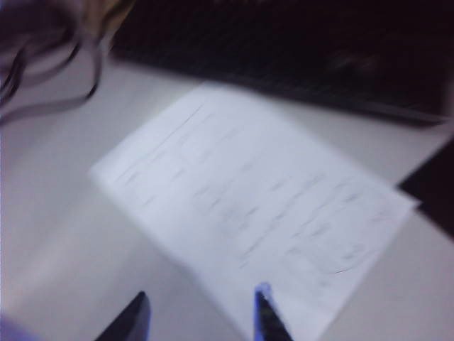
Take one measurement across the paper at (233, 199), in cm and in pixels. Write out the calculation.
Actual size ≈ 29.1 cm
Opposite edges: (138, 130), (355, 288)
Size in the image = sqrt((355 - 138)^2 + (288 - 130)^2) = 268 px
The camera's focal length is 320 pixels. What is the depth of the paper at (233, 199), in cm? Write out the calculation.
Distance from the camera = focal length * actual size / size in the image = 320 * 29.1 / 268 = 34.7 cm
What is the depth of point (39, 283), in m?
0.308
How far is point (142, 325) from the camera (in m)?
0.088
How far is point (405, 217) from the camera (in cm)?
32.5
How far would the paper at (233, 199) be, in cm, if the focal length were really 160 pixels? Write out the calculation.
Distance from the camera = focal length * actual size / size in the image = 160 * 29.1 / 268 = 17.4 cm
